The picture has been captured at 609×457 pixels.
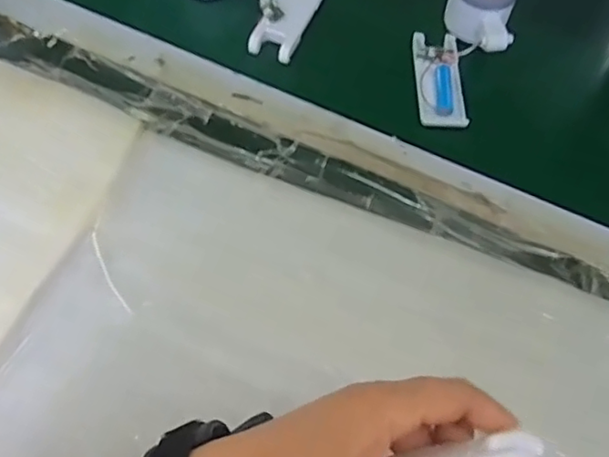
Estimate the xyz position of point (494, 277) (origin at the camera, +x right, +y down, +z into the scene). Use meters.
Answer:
(0.140, 0.036, 0.437)

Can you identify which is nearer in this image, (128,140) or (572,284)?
(572,284)

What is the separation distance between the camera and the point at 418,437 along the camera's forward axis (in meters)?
0.299

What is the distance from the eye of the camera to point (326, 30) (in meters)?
0.765

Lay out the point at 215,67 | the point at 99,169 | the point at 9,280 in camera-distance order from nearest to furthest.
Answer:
the point at 9,280, the point at 99,169, the point at 215,67

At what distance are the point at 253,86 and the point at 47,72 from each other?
0.569 ft

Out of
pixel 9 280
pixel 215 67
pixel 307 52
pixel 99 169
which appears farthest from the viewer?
pixel 307 52

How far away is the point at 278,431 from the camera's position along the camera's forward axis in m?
0.269

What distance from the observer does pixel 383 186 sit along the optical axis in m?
0.478

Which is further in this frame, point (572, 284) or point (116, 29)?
point (116, 29)

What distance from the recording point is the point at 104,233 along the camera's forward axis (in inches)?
17.69

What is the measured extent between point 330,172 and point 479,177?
122 millimetres

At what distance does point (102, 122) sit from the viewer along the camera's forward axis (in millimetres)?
492

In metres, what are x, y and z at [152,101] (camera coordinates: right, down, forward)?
(-0.127, -0.107, 0.513)

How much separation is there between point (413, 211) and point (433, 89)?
0.131 m

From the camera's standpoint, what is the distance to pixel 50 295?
1.387 feet

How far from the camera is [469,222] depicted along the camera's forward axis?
461 millimetres

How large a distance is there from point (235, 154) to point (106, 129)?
0.341ft

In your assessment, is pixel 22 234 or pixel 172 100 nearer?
pixel 22 234

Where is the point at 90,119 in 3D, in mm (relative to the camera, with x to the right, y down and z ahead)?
(-172, -88, 495)

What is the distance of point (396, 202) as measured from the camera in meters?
0.470

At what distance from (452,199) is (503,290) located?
0.084 m

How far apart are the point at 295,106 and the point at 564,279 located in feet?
0.857
